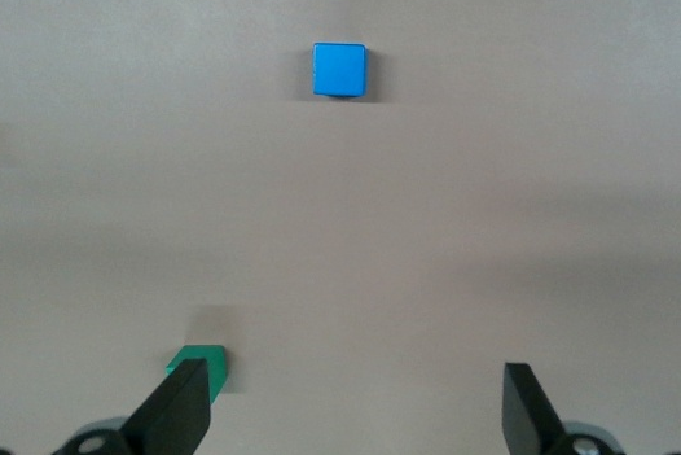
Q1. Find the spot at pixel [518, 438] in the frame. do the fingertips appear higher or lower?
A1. higher

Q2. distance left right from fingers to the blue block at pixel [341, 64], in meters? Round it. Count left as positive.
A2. 0.04

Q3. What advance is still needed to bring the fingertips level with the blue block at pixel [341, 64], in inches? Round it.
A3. 13

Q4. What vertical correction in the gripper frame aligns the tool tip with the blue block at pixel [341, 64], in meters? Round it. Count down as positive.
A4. -0.15

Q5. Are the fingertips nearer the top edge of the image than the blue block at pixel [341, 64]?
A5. no

